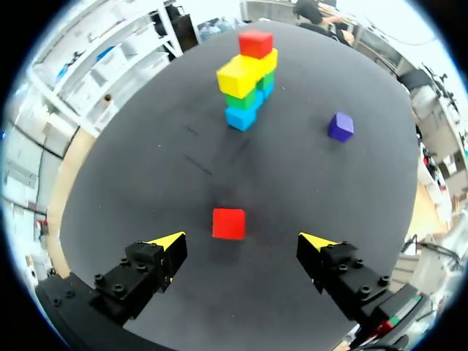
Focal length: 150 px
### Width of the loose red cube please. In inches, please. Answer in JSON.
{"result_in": 1.3}

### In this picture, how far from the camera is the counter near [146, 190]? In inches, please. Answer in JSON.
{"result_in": 7.8}

